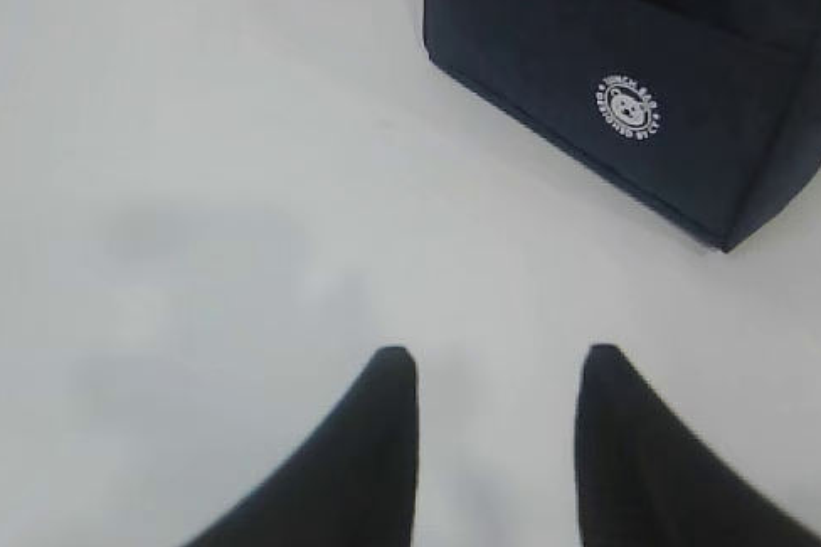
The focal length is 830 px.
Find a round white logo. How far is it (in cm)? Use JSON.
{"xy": [626, 105], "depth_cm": 37.3}
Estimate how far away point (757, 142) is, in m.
0.345
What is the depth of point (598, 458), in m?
0.098
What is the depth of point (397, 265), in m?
0.406
